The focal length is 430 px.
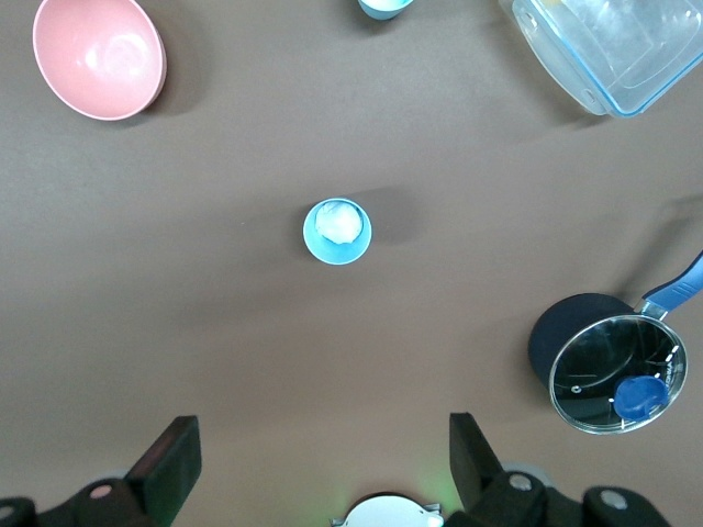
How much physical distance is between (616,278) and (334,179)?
1.344ft

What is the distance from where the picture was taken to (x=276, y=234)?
0.56 m

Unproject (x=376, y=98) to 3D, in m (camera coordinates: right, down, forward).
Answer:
(0.027, -0.202, 0.514)

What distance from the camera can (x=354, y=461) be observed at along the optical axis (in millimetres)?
671

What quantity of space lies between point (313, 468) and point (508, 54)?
0.65m

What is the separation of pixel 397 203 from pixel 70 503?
488 millimetres

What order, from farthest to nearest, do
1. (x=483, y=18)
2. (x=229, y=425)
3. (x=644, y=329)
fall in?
(x=229, y=425), (x=644, y=329), (x=483, y=18)

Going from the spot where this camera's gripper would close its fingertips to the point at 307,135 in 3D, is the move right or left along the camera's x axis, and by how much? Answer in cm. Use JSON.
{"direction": "left", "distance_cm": 4.8}

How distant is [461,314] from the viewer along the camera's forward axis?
23.51 inches

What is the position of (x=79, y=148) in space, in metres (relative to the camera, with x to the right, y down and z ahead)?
(-0.346, -0.147, 0.530)

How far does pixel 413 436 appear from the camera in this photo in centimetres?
65.7

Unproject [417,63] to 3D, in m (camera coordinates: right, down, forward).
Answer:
(0.076, -0.240, 0.502)

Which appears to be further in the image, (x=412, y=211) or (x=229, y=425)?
(x=229, y=425)

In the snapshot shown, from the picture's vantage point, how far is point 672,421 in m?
0.65

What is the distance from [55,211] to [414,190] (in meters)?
0.47

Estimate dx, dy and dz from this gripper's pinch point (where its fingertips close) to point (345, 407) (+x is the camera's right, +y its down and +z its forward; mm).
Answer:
(-2, 156, 478)

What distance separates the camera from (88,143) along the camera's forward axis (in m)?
0.53

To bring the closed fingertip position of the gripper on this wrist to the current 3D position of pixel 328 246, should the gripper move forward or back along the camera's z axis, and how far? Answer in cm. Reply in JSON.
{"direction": "forward", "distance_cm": 38.7}

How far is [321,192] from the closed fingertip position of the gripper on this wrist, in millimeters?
415

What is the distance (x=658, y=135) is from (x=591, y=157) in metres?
0.08

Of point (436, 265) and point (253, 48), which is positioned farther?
point (436, 265)

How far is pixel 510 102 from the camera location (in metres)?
0.52

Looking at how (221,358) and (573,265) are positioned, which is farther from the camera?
(221,358)

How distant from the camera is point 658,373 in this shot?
55.5cm

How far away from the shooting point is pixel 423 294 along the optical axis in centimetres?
58.9

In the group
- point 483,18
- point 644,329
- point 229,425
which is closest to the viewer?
point 483,18

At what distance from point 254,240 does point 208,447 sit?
0.35 metres
